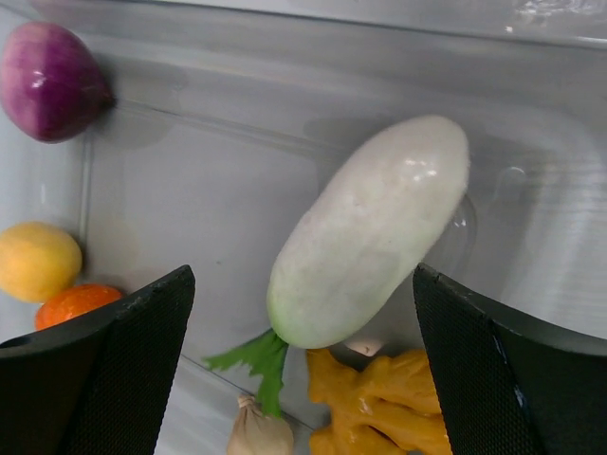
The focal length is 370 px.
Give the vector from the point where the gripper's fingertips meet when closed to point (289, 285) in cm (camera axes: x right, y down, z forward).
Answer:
(-0.5, 1.2, 3.0)

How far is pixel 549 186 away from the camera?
0.17 meters

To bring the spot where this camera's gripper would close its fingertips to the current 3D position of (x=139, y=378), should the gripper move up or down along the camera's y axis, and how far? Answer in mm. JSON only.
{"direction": "down", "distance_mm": 26}

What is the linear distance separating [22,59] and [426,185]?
264mm

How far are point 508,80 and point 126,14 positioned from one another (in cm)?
26.4

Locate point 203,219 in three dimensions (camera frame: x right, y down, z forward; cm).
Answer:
(-7.3, -0.4, 26.7)

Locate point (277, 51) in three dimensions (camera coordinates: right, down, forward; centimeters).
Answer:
(-1.6, -10.6, 22.6)

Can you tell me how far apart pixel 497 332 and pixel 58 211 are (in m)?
0.37

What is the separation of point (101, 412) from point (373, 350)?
16.5cm

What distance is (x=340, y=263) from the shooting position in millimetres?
167

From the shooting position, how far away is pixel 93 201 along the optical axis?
316 mm

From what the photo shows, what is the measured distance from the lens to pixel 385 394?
0.20 metres

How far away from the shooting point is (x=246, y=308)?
0.850 ft

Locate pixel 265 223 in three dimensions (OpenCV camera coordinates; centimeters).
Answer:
(-2.6, -0.1, 24.5)

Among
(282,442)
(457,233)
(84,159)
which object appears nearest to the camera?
(457,233)

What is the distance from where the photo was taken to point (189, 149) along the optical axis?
265 millimetres

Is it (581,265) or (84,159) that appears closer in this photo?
(581,265)

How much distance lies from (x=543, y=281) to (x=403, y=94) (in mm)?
118

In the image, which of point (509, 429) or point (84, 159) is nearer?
point (509, 429)

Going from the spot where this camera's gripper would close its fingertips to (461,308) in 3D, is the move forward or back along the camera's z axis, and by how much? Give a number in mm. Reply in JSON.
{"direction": "back", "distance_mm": 44}

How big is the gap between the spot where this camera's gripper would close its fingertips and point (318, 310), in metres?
0.03

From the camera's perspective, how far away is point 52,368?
6.8 centimetres

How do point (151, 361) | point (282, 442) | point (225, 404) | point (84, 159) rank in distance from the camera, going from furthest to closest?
point (84, 159) > point (225, 404) > point (282, 442) > point (151, 361)

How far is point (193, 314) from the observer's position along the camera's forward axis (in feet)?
0.93

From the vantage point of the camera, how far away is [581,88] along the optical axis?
163 millimetres

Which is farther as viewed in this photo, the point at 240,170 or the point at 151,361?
the point at 240,170

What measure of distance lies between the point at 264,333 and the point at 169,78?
0.19 metres
